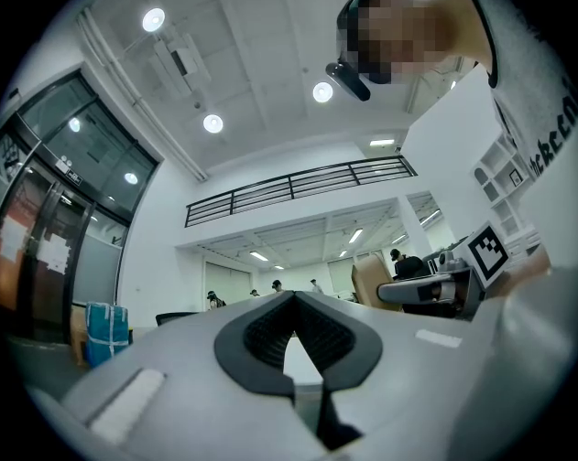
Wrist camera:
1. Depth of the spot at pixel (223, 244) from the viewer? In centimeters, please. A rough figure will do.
375cm
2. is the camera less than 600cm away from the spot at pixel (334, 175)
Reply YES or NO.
YES
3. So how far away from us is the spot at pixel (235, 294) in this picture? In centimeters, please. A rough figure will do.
493cm
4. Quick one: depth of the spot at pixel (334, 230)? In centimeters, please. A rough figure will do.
392cm
